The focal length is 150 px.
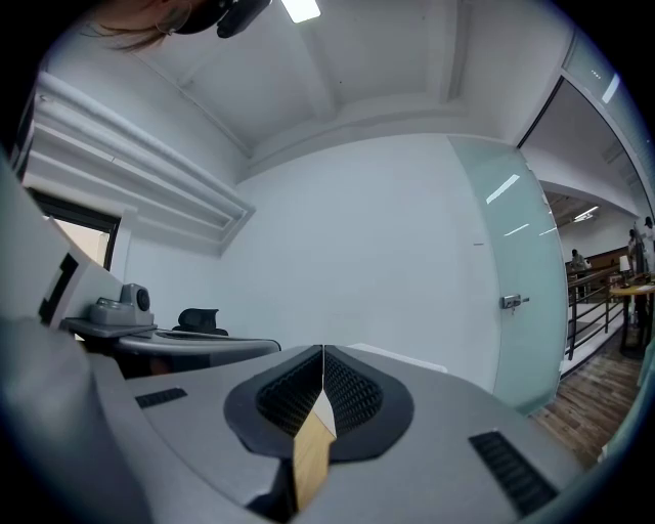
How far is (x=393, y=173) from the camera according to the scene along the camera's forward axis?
1025 mm

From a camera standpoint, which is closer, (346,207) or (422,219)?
(422,219)

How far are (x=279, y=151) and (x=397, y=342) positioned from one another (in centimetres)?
223.0

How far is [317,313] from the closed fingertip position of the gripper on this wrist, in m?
1.00

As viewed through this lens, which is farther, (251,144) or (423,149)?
(251,144)

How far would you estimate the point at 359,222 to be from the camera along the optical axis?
106.1 cm

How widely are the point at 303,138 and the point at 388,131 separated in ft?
3.10

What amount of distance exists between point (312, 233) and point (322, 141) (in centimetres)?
114.8

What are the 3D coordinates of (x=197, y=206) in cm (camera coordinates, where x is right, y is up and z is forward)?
(-122.1, 60.3, 115.9)

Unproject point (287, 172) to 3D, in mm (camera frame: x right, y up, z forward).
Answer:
(-373, 935, 1322)

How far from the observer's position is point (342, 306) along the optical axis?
1029 millimetres

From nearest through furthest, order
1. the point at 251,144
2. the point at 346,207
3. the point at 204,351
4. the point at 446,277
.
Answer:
the point at 204,351, the point at 446,277, the point at 346,207, the point at 251,144

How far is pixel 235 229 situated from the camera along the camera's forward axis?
4.674ft

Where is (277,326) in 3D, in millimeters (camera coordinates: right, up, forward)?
(-379, -452, 1154)

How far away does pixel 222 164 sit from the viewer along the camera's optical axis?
137.7 centimetres

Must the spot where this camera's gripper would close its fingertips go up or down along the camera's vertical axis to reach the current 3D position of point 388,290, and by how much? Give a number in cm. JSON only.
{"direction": "down", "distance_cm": 7.9}

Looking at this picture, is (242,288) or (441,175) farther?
(242,288)

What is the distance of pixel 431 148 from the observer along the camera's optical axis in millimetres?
947

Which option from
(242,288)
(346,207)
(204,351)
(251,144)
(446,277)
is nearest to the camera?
(204,351)

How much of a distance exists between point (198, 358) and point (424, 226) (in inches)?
46.63

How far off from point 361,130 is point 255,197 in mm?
1328

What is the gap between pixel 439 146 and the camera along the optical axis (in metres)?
0.93

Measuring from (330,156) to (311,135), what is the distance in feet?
1.99

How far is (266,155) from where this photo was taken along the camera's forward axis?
5.281 ft

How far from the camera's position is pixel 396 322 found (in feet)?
3.00

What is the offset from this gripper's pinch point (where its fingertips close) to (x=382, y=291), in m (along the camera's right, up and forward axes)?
(0.372, -0.087, 0.860)

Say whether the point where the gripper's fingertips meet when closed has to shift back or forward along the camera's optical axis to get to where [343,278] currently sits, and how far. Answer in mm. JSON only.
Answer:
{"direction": "forward", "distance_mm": 944}
